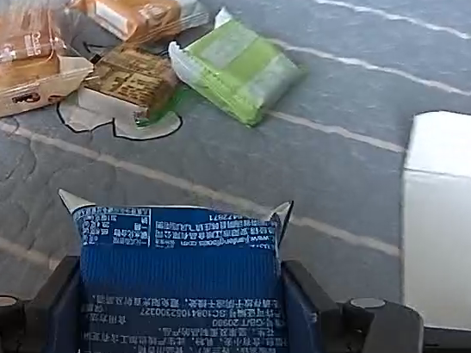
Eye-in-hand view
Someone says the bread pack at 5,64 is farther from the camera than the blue snack packet at 179,306. Are they right?
Answer: yes
A caption banner slides in from one edge of the photo. From which edge, top or bottom, must it come to cover the green packet at 237,64 before the blue snack packet at 179,306?
Answer: top
In a mirrored, selfie-style preview of this shot, which way from the bread pack at 5,64 is the brown pack at 132,77: right or left?
Answer: left
Pushing the orange pack at 132,9 rightward: does that bring it nearer the image centre?
Answer: yes
If the camera were pointing due south, would the brown pack at 132,77 be west or east of the green packet at 237,64?
Answer: east
Name the side of the blue snack packet at 179,306 where the bread pack at 5,64 isn't, right or left.
Answer: right
